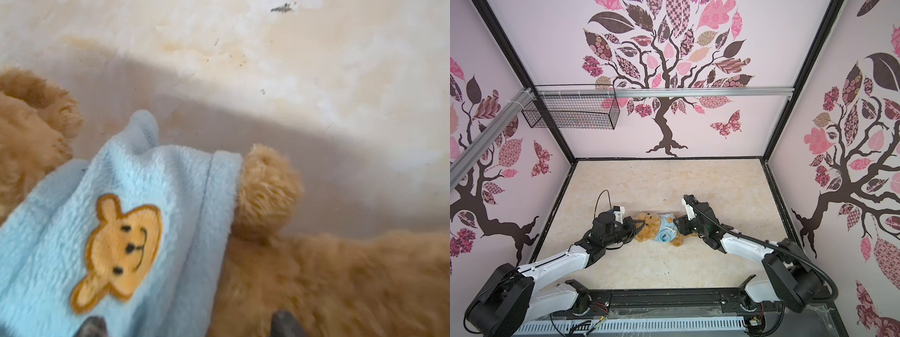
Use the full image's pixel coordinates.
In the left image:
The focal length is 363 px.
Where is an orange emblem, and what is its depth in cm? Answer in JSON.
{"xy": [120, 253], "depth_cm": 11.8}
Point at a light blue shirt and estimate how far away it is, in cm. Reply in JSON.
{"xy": [42, 266], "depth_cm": 11.8}
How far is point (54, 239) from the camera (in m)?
0.121
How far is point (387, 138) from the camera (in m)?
0.182
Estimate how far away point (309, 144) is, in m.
0.198
